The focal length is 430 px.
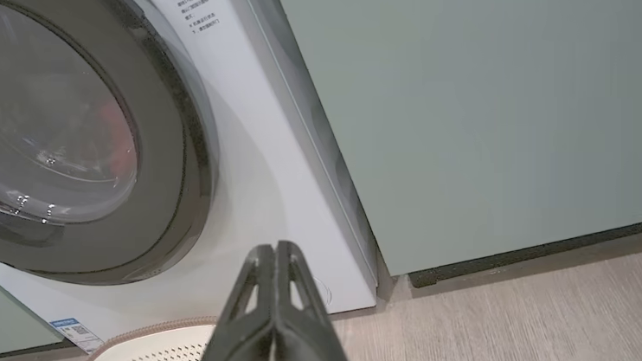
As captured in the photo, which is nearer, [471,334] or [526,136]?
[526,136]

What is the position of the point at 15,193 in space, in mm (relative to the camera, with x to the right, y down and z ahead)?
(-435, 19, 552)

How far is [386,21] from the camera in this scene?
398 millimetres

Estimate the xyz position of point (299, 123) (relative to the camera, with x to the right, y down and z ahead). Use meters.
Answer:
(-0.024, -0.062, 0.468)

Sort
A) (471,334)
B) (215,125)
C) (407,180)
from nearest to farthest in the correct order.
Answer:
(215,125)
(407,180)
(471,334)

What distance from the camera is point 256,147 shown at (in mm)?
474

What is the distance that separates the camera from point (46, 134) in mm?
506

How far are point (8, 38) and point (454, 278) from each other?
2.213ft

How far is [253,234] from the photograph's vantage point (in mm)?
561

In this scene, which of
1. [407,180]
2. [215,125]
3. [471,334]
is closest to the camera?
[215,125]

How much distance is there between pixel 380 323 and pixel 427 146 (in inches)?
12.29

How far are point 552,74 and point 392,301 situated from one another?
40.2 cm

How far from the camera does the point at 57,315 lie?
715 mm

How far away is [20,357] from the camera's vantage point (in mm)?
947

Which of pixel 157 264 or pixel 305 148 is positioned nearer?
pixel 305 148

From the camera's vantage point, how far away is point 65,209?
22.40 inches

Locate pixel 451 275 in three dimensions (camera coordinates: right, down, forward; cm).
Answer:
(19.5, 14.5, 66.2)

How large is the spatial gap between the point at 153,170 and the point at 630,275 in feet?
2.058

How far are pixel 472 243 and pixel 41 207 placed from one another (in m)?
0.600

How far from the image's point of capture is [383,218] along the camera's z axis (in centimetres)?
54.8

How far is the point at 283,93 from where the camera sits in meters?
0.443

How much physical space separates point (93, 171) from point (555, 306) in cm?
64.5

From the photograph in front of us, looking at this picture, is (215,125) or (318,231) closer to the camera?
(215,125)
